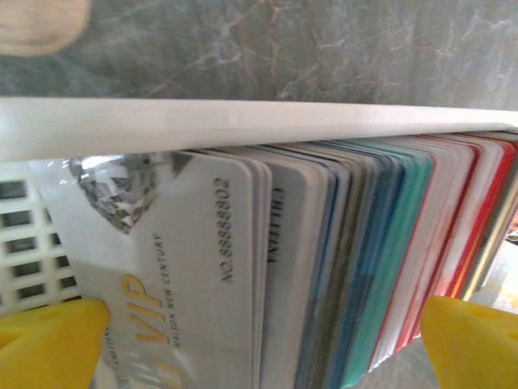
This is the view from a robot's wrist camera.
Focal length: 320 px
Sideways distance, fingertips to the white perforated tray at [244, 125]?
Left by 0.004 m
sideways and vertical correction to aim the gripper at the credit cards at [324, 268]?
Right by 0.014 m / up by 0.026 m
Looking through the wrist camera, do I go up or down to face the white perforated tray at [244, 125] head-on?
Up
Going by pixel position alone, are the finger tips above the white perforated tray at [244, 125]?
No
